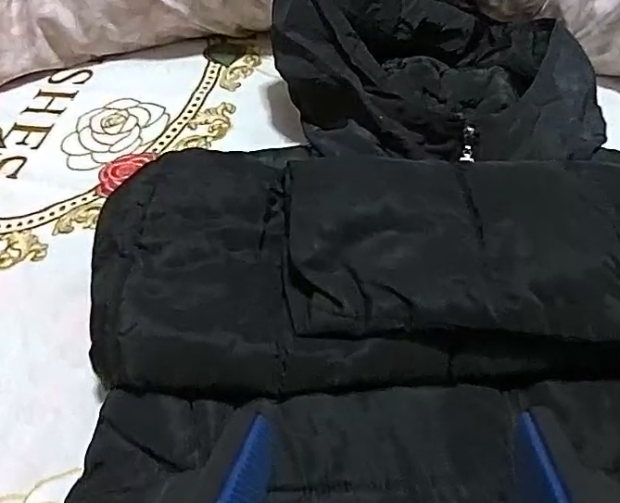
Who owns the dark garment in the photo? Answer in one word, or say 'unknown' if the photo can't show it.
Unknown
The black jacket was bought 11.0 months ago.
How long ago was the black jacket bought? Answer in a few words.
11.0 months ago
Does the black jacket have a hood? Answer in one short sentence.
Yes, the black jacket has a hood.
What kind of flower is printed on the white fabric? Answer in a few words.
Roses, one of them red
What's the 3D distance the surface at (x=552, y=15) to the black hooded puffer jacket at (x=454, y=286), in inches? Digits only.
15.6
